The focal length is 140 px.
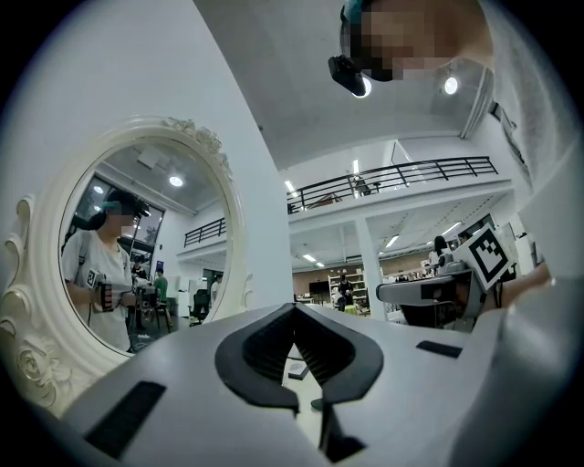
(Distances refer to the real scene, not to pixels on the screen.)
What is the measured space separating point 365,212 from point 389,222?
0.940 meters

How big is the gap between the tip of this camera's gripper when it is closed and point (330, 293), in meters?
6.256

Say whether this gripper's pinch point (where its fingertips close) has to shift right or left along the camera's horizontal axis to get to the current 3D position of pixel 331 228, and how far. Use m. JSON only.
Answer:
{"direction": "right", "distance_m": 0.912}

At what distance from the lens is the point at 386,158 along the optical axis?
3.794 meters

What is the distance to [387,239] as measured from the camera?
4.028 m

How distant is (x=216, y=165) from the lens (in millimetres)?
422

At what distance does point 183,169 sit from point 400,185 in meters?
6.149

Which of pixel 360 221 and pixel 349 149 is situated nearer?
pixel 360 221

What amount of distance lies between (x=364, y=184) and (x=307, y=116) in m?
2.393

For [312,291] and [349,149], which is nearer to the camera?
[349,149]

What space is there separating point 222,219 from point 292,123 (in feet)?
11.180

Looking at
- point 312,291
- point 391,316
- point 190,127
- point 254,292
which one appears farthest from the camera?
point 312,291

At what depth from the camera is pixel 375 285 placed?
8.108 ft

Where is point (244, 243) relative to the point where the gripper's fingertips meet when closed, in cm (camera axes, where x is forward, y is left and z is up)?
(37.7, 18.1, 2.2)

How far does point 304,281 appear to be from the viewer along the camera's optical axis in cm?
620.0

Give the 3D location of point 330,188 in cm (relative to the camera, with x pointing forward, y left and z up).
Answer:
(329.3, -99.0, 116.3)

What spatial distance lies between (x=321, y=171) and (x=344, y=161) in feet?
2.660

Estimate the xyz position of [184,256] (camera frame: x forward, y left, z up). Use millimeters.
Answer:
(3862, 3523, -739)

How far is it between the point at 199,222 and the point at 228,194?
477.3 cm

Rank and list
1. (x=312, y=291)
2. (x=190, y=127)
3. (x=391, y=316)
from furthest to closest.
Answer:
(x=312, y=291) > (x=391, y=316) > (x=190, y=127)

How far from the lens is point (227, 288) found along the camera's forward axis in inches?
15.67

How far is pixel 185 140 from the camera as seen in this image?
0.304m

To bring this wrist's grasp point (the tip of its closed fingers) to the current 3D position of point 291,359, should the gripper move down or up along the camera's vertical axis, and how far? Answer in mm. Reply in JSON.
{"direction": "down", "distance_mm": 524}

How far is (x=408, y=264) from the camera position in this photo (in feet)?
14.676

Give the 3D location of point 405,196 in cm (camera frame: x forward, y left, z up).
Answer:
(250.4, -255.1, 85.0)

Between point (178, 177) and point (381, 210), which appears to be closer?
point (381, 210)

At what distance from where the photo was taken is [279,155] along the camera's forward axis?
397.8 centimetres
